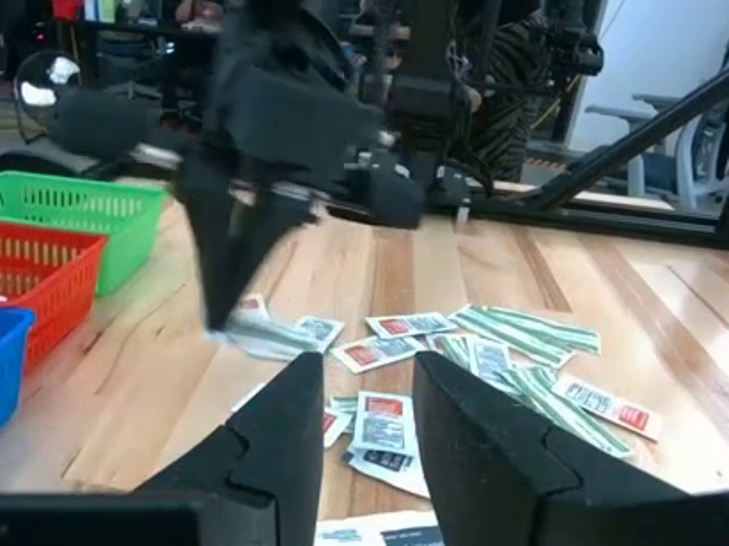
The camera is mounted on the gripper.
How much is the distance from point (600, 403) to point (382, 357) in cm? Digits only.
14.0

What's the range from the camera to point (34, 468) in cm? Digits only.
26.2

Work out how far point (600, 403) is from the camera's viewpoint. Use cm. Digits only.
37.1

What's the distance from my viewpoint to point (580, 188) in cm? Digits only.
67.1

